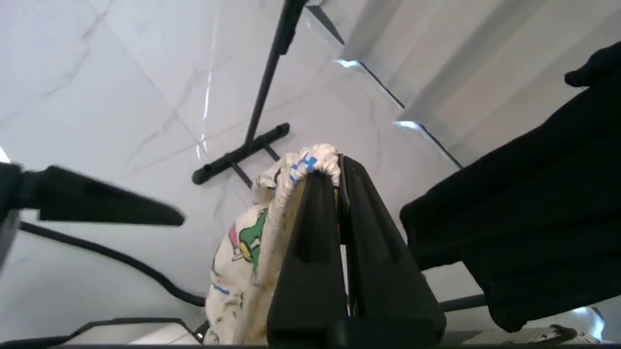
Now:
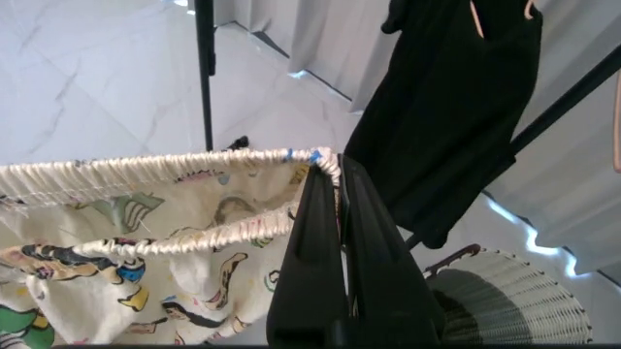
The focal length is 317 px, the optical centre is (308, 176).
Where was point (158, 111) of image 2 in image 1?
[194, 75]
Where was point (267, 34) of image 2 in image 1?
[323, 10]
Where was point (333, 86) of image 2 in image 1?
[385, 86]
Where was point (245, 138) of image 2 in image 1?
[286, 125]
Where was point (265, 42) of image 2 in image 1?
[319, 19]
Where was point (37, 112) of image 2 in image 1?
[58, 49]
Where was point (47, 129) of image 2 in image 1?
[67, 71]
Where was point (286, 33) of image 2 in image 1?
[346, 15]
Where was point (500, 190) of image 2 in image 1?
hidden
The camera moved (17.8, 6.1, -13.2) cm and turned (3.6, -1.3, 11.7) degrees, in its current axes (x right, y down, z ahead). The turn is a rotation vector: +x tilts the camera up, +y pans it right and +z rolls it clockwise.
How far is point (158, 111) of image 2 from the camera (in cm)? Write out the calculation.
Same point in image 1: (194, 75)
Lens distortion: small
Corrected for the turn = (194, 75) rotated by (-3.6, 1.3, -11.7) degrees = (188, 121)
Shift in x = 188 - 158 = 30 px
Pixels from centre = 188 - 308 = -120 px
Depth = (focal length * move right - pixels from centre * move ahead) / shift = (317 * 17.8 - (-120) * (-13.2)) / 30 = (5642.6 - 1584) / 30 = 4058.6 / 30 = 135.3 cm
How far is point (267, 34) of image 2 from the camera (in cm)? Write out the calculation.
Same point in image 1: (323, 10)
Lens distortion: small
Corrected for the turn = (323, 10) rotated by (-3.6, 1.3, -11.7) degrees = (299, 34)
Shift in x = 299 - 267 = 32 px
Pixels from centre = 299 - 308 = -9 px
Depth = (focal length * move right - pixels from centre * move ahead) / shift = (317 * 17.8 - (-9) * (-13.2)) / 32 = (5642.6 - 118.8) / 32 = 5523.8 / 32 = 172.6 cm
